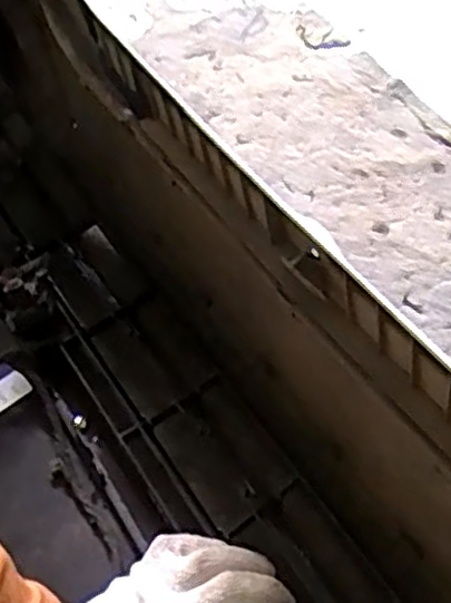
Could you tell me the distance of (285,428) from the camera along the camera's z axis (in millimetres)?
689

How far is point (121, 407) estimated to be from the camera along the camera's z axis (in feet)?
2.28

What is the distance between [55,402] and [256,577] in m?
0.26

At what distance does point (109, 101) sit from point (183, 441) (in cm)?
31.3

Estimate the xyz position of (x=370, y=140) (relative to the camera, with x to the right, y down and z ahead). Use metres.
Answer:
(0.177, -0.195, 0.934)

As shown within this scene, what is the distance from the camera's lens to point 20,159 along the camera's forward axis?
87.5cm

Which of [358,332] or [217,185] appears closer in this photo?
[358,332]

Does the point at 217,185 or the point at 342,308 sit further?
the point at 217,185

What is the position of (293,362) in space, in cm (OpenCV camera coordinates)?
(5.7, 5.1, 64.5)

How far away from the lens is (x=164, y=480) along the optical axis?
646 mm

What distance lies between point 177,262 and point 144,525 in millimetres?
271

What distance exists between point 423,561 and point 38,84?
67.3cm

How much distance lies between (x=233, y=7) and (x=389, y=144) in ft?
1.30

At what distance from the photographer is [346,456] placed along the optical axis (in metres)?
0.62

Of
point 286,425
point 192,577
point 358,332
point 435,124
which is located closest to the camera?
point 358,332

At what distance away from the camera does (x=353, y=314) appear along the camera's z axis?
496mm

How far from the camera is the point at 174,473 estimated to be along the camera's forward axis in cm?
65.0

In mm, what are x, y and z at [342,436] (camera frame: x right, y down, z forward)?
(95, 109, 620)

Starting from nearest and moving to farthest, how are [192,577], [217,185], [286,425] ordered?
[192,577] → [217,185] → [286,425]

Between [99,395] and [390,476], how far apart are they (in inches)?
10.84

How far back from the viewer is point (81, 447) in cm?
68.7

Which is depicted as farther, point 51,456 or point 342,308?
point 51,456

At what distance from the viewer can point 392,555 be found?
0.59 metres
